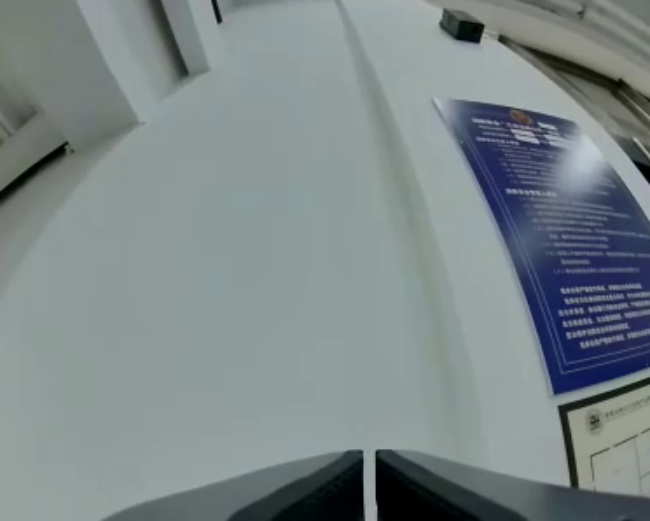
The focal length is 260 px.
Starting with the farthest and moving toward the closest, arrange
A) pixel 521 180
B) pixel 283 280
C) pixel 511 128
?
pixel 511 128
pixel 521 180
pixel 283 280

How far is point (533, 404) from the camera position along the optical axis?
0.14 meters

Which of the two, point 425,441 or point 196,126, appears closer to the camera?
point 425,441

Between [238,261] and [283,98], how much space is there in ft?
1.16

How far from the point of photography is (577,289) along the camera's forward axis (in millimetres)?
186

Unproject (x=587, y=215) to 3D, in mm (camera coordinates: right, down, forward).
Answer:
(313, -75, 235)

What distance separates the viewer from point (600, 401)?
127 millimetres

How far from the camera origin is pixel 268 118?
0.43m

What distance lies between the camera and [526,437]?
12.9 cm

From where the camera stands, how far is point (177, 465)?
0.545ft

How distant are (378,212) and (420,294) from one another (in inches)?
4.00

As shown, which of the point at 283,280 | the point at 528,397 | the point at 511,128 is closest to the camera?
the point at 528,397

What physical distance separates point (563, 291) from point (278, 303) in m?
0.27

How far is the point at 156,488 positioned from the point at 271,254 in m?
0.24

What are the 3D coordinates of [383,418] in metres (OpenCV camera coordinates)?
(0.040, 0.113, 0.163)

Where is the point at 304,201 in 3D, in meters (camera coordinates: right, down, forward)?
(-0.022, -0.064, 0.298)

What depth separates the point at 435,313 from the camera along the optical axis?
0.20 m

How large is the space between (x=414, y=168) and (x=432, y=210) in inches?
2.76

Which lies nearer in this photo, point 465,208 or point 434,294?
point 434,294

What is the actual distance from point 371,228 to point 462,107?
302 millimetres

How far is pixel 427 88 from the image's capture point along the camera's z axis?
43.0 cm

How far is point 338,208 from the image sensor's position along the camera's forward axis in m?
0.28

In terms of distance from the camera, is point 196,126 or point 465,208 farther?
point 196,126
